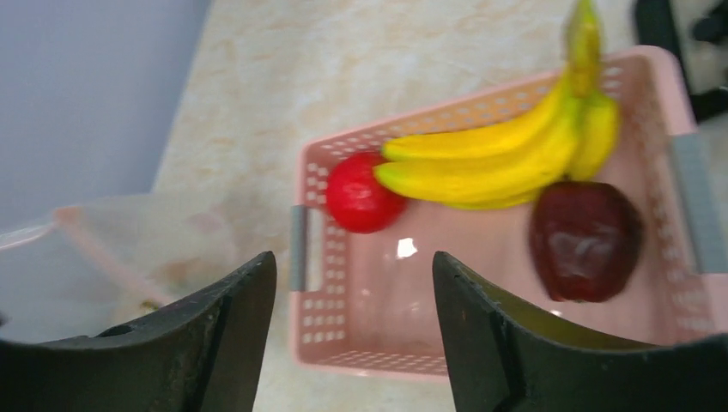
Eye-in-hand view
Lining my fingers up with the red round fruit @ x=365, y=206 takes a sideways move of 5 mm right.
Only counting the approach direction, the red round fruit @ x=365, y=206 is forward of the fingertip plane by 135 mm.
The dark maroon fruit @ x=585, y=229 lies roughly 173 mm from the fingertips.
